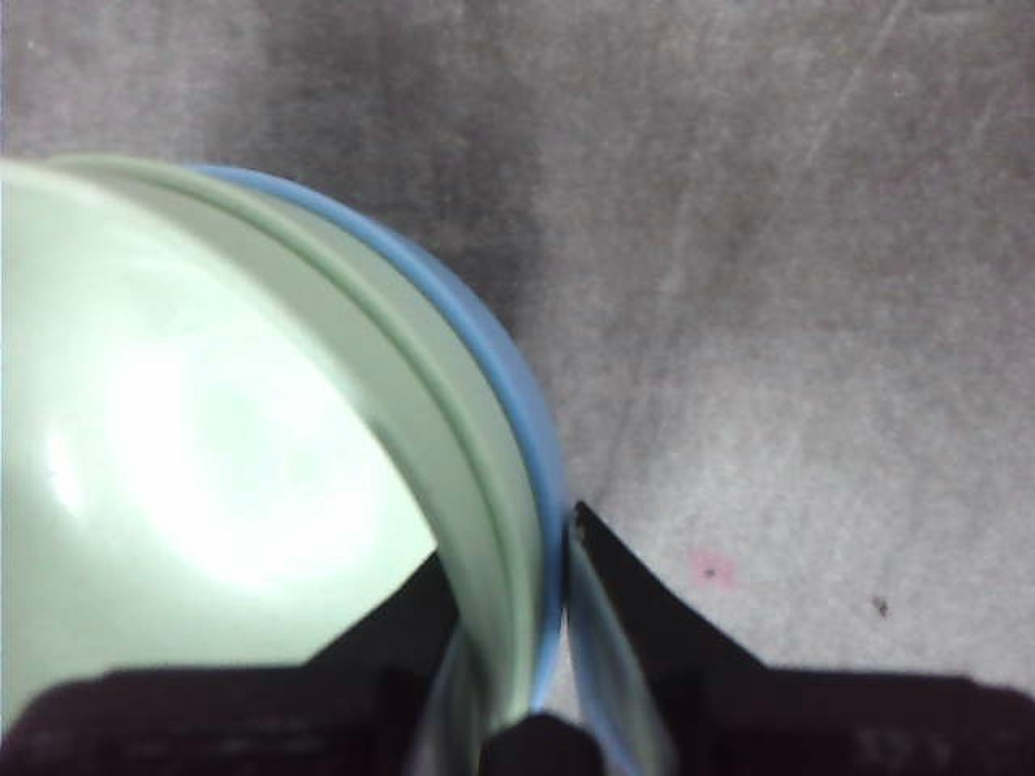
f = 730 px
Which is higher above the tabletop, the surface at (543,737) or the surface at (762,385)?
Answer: The surface at (543,737).
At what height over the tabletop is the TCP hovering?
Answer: Approx. 4.4 centimetres.
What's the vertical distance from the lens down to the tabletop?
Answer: Approx. 16.5 centimetres.
